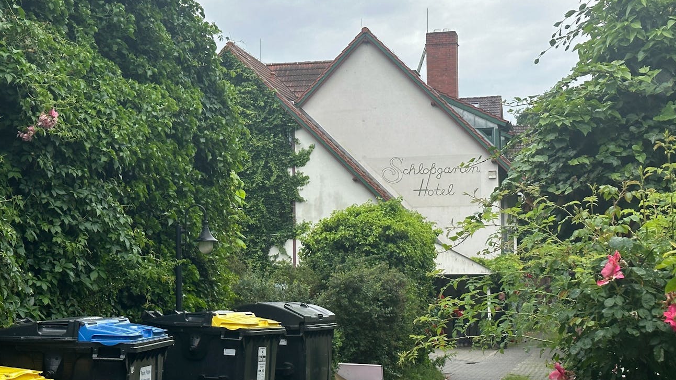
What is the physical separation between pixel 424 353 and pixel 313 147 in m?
10.9

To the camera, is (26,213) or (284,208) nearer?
(26,213)

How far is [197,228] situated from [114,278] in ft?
7.40

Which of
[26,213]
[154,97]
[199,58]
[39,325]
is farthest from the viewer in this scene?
[199,58]

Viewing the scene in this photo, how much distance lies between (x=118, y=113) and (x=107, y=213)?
1.27m

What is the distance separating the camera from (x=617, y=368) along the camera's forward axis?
5.42m

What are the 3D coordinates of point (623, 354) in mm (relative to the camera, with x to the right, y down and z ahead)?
(1737, 1000, 5160)

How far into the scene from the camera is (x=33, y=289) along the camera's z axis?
27.0 feet

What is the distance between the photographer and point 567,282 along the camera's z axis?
17.6ft

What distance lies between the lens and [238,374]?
27.5 feet

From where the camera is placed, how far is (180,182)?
11.0m

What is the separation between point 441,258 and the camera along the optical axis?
26957 mm

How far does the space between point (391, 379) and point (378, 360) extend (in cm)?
41

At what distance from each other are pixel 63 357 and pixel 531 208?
3945 mm

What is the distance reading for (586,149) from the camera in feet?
24.0

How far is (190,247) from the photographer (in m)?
11.4

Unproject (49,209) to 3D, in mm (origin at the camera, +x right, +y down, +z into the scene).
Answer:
(-2975, 202, 8553)

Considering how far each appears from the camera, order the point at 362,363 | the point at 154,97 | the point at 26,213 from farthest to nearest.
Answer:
the point at 362,363, the point at 154,97, the point at 26,213

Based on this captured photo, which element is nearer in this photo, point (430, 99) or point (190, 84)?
point (190, 84)

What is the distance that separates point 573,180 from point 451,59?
25.1 m

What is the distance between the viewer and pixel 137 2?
1150cm

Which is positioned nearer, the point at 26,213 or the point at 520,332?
the point at 520,332

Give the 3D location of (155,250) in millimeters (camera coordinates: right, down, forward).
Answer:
(-2330, 770, 10633)
